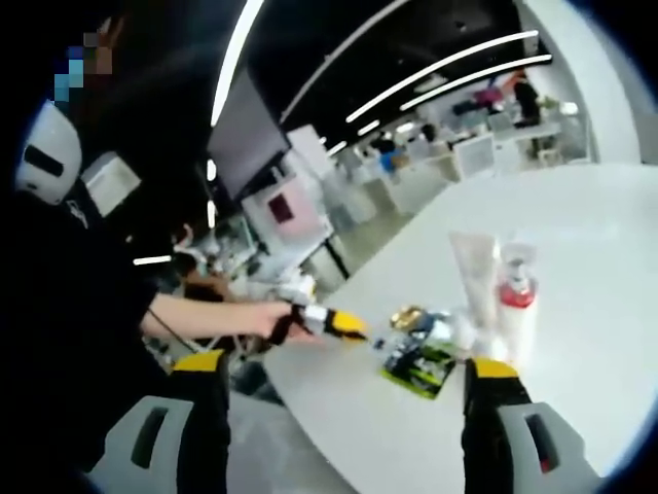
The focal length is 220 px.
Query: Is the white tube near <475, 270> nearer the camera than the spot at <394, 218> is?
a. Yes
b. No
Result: a. Yes
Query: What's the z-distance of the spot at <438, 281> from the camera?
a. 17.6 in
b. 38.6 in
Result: a. 17.6 in
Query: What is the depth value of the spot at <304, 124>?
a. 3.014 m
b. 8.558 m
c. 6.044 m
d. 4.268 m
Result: d. 4.268 m
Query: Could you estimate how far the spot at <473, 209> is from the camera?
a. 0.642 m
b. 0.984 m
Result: a. 0.642 m
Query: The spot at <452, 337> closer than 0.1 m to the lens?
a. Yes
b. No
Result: b. No
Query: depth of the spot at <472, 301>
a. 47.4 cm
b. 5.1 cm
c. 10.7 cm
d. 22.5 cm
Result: d. 22.5 cm
